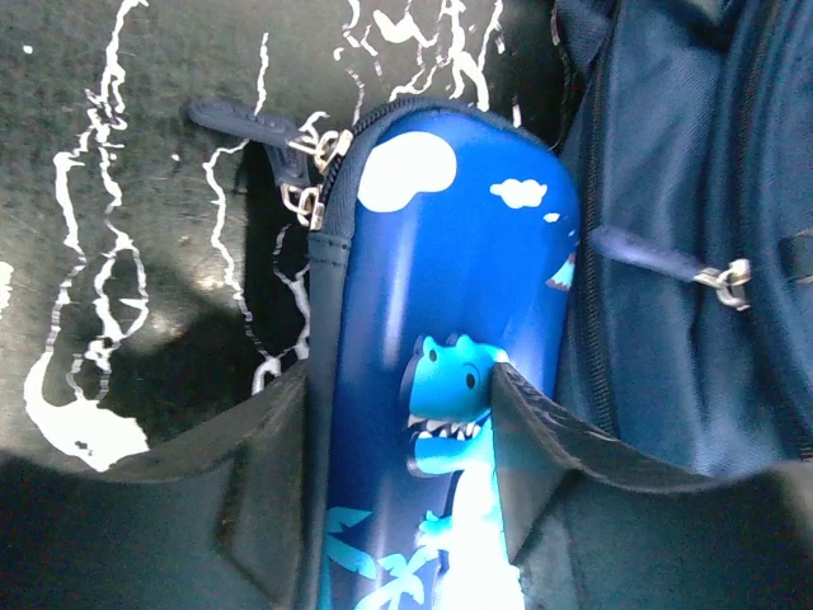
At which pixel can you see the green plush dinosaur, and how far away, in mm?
I'd need a view that shows the green plush dinosaur, and this one doesn't.
Give the pixel coordinates of the cartoon dinosaur.
[454, 381]
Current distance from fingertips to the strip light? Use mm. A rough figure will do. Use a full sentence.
No strip light in view, so I can't say.
